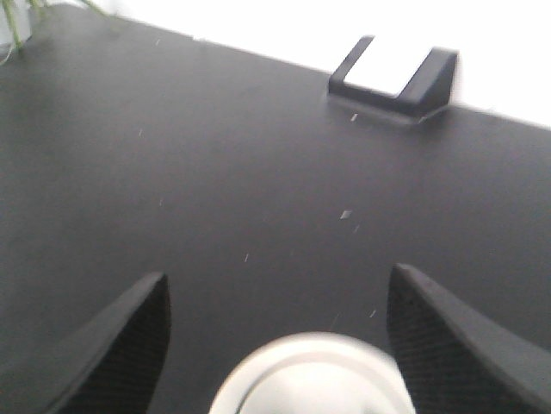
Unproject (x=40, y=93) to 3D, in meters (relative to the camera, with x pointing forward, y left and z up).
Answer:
(0.674, 0.368, 0.157)

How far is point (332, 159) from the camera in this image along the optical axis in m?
0.469

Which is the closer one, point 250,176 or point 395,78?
point 250,176

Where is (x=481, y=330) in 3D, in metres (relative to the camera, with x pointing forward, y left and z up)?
(0.082, -0.039, -0.026)

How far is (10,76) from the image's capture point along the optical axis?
75.5cm

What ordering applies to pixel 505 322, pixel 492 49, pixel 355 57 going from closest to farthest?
1. pixel 505 322
2. pixel 492 49
3. pixel 355 57

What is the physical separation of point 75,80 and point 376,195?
0.568 m

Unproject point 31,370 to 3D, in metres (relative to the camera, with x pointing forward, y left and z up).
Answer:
(0.074, 0.042, -0.030)

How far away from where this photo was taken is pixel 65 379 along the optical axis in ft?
0.230

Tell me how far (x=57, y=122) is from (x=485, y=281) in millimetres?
543

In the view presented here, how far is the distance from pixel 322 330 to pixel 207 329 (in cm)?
7.5

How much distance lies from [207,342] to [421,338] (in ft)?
0.655

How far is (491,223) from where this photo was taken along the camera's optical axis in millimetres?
367

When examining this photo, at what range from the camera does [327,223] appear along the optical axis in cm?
37.1

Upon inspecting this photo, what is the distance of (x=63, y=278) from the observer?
0.325m

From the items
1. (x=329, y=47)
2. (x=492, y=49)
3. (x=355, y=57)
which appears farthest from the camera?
(x=329, y=47)

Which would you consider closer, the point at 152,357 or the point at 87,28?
the point at 152,357

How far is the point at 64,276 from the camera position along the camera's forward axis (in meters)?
0.326

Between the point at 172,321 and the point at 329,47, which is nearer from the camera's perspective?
the point at 172,321

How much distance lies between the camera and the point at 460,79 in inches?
22.64

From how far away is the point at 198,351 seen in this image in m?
0.267

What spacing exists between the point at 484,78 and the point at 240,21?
0.478m

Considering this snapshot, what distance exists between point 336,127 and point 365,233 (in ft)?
0.702
